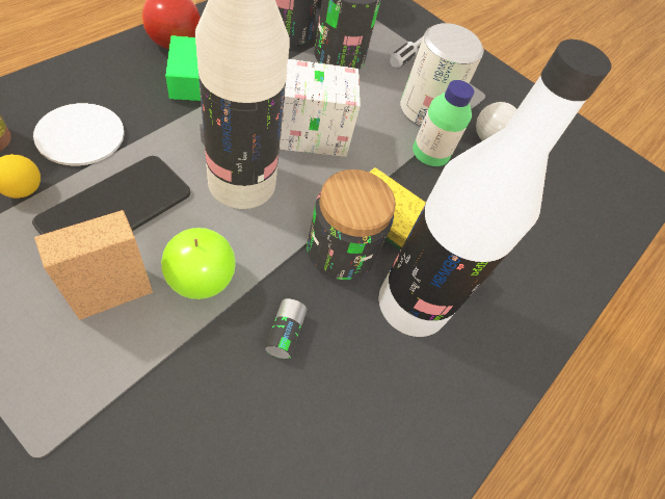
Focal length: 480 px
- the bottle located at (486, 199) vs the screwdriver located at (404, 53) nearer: bottle
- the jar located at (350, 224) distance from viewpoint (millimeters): 427
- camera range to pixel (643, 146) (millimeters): 1996
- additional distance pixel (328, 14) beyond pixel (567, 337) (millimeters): 99
